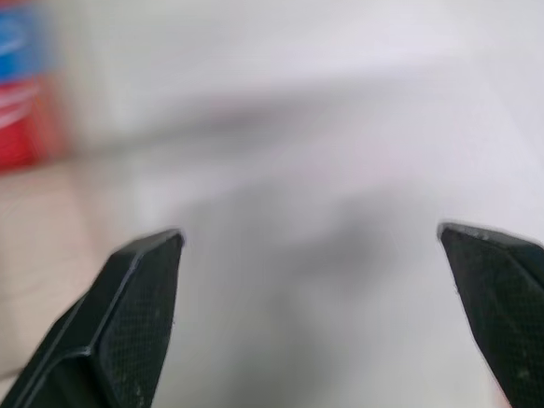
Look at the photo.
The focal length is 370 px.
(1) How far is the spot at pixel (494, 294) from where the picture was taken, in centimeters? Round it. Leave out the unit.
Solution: 8
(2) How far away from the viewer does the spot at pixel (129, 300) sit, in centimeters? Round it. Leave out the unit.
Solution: 7
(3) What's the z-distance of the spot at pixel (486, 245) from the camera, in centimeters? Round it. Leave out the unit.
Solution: 8
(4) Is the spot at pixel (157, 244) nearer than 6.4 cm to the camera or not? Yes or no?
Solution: No.
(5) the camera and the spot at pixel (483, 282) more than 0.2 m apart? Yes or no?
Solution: No.
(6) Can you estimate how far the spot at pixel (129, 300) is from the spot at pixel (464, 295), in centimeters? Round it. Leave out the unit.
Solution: 8
